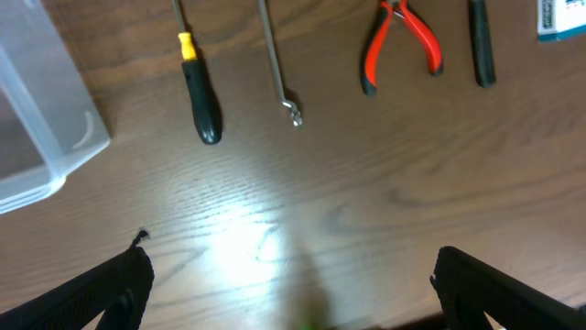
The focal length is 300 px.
Need the left-right offset of the small blue-and-white box near (558,18) wrt the fingertips. Roughly is fine. Right 249 millimeters.
Starting from the current fingertip position, how should the arm move in the gripper frame to reach the black-and-yellow screwdriver near (200,87)? Roughly is fine. Left 80 millimeters; up 24 millimeters; forward 192 millimeters.
Does the metal wrench near (274,56) appear on the right-hand side relative to the gripper? No.
Going 90 millimeters along the direction the fingers point: short of the metal wrench near (274,56) still? Yes.
How far past the fingertips, in the pointing direction, is the small blue-and-white box near (558,18)? Roughly is fine. Approximately 237 millimeters.
Vertical misalignment, gripper frame, to the small blue-and-white box near (558,18): how much and which way? Roughly is fine. Up 80 millimeters.
